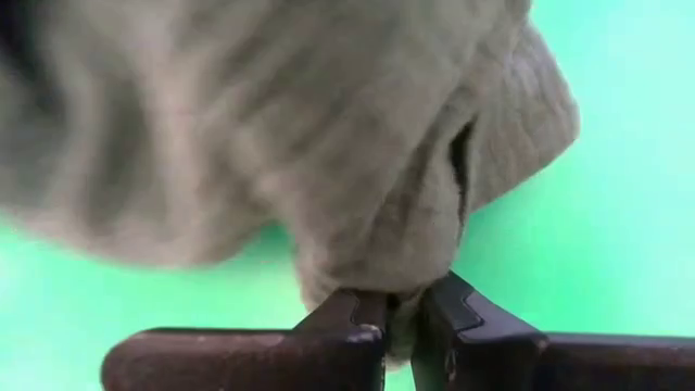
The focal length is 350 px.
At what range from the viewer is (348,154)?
8.8cm

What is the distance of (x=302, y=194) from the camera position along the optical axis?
0.299ft

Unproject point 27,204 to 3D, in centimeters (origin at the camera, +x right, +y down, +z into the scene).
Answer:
(-12.1, 0.2, 13.1)

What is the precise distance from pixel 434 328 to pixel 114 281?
145mm

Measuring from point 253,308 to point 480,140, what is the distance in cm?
10.3

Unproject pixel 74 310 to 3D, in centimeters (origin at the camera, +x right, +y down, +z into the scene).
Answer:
(-12.1, 4.9, 15.3)

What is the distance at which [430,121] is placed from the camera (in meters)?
0.088

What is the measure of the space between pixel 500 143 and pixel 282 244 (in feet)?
0.277

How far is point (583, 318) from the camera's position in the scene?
118 millimetres

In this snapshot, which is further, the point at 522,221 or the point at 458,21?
the point at 522,221

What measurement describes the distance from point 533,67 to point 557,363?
9.2 centimetres

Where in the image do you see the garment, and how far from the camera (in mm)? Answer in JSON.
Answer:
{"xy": [326, 141], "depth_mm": 89}

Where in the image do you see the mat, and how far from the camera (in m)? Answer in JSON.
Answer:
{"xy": [608, 217], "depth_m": 0.119}

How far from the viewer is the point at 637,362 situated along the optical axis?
0.034m

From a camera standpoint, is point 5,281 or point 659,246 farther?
point 5,281

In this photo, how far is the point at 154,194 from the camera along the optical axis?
12.6 centimetres

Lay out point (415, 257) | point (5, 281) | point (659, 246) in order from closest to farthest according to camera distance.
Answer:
1. point (415, 257)
2. point (659, 246)
3. point (5, 281)

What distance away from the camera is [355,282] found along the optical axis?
0.075m

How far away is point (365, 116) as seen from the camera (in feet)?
0.283
